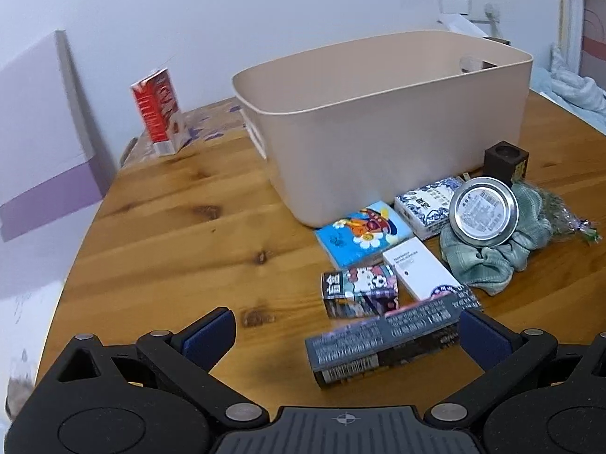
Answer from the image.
[request] Suppose the blue-white pack at pixel 425,205 gets nudged to the right in the picture; would it end up more centred? Answer in JSON.
[reply] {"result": "no"}
[request] Is the left half of the image free of the round tin at pixel 484,210? Answer in JSON.
[reply] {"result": "yes"}
[request] Which side edge of the image, right or left, would the white box at pixel 418,270 reach first if pushed sideways along the shortest route out? Answer in JSON.
[reply] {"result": "right"}
